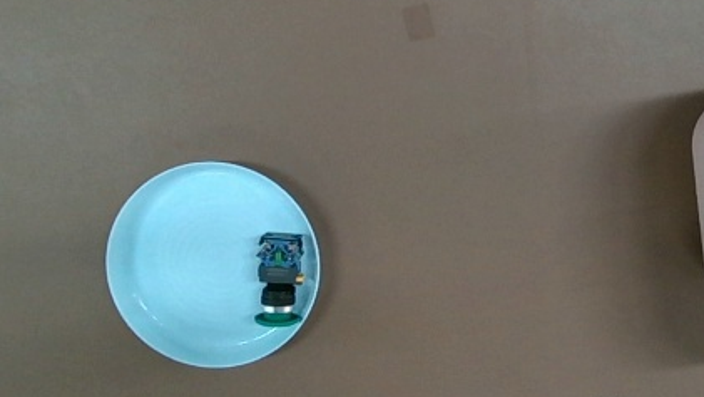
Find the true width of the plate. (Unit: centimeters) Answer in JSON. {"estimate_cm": 18.5}
